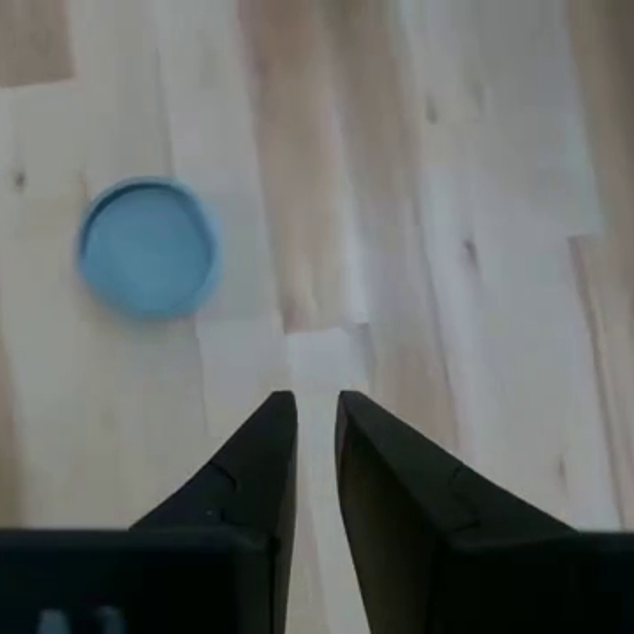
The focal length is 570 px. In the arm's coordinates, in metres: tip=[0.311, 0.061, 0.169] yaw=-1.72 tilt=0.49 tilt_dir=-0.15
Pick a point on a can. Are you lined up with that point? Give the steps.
Can: pixel (147, 247)
Going straight down, the gripper lands at: (288, 404)
Offset right in the image ≈ -0.066 m
Offset up in the image ≈ 0.072 m
Image right, in the arm's axes = (cos(yaw), sin(yaw)) = (cos(-1.72), sin(-1.72)) = (-0.149, -0.989)
Image up, in the arm's axes = (-sin(yaw), cos(yaw)) = (0.989, -0.149)
Move = offset right · image right + offset up · image up = -0.066 · (-0.149, -0.989) + 0.072 · (0.989, -0.149) = (0.081, 0.055) m
Target = tip + move = (0.311, 0.061) + (0.081, 0.055) = (0.392, 0.116) m
Distance to move = √(0.081² + 0.055²) = 0.098 m
Lined up (within 0.02 m)? 0.098 ≥ 0.02, so no
